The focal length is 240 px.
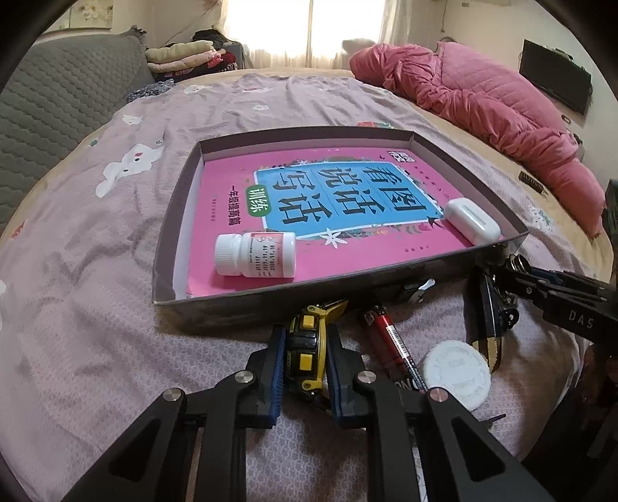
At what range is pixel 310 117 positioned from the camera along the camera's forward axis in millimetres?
368

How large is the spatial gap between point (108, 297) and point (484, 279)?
0.28m

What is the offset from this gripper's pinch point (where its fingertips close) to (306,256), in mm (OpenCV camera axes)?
(0, -43, 28)

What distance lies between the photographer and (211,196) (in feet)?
0.66

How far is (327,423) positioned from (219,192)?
20.4 centimetres

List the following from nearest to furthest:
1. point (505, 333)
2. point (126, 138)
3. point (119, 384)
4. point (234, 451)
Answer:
1. point (234, 451)
2. point (119, 384)
3. point (505, 333)
4. point (126, 138)

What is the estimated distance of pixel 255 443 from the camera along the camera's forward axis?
9.0 cm

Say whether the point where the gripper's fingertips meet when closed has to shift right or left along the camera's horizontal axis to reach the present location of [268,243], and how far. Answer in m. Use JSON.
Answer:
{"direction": "left", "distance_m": 0.020}

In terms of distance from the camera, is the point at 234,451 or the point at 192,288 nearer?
the point at 234,451

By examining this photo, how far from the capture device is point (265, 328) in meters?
0.13

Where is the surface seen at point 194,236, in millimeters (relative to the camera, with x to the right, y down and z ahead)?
(-86, -26, 167)

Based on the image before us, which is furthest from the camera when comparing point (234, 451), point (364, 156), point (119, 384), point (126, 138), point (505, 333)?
point (126, 138)

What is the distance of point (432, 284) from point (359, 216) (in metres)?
0.08

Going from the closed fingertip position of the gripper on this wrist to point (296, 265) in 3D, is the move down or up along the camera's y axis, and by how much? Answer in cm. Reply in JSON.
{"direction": "up", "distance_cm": 3.8}

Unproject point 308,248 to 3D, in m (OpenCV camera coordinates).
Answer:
(0.002, -0.015, 0.163)

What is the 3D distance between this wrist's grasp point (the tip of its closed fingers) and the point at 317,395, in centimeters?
4.1

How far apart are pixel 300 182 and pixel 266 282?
12.2cm

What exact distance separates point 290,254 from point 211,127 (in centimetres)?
36.4

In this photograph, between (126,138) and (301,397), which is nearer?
(301,397)

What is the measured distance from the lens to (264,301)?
0.11 metres

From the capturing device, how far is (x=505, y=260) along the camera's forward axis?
153 millimetres

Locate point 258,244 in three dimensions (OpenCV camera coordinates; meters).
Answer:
(-0.026, -0.014, 0.128)

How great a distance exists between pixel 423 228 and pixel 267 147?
0.20m

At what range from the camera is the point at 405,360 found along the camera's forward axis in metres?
0.11

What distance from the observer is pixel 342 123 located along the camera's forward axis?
0.36 m

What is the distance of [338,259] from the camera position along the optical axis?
6.22 inches

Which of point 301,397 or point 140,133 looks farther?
point 140,133
